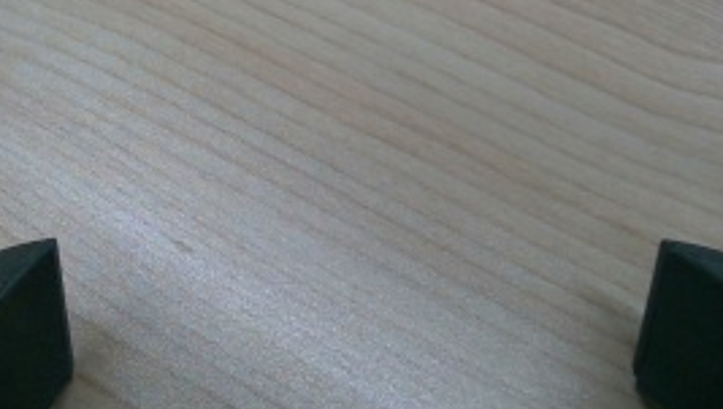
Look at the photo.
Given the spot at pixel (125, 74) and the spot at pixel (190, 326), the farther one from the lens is the spot at pixel (125, 74).
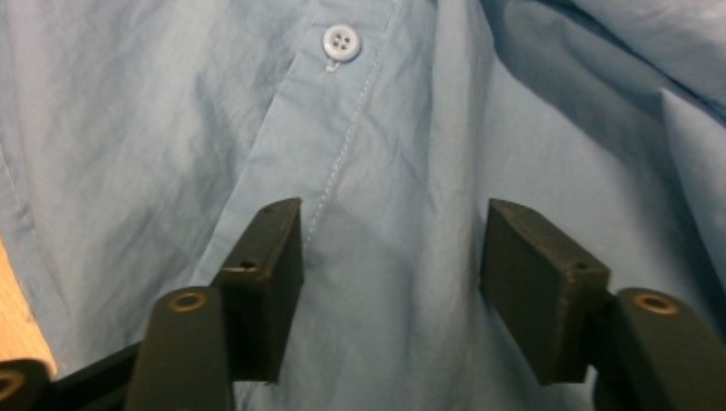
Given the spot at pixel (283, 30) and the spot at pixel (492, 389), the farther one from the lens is the spot at pixel (283, 30).
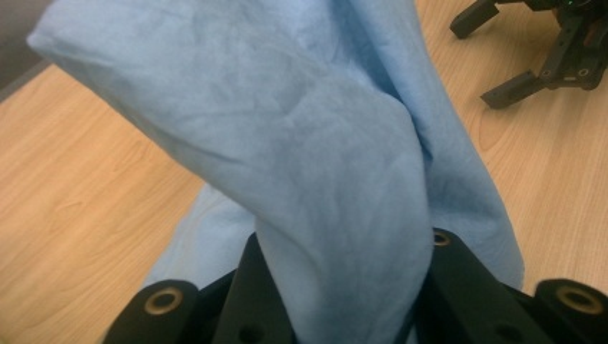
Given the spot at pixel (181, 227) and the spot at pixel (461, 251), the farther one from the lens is the spot at pixel (181, 227).
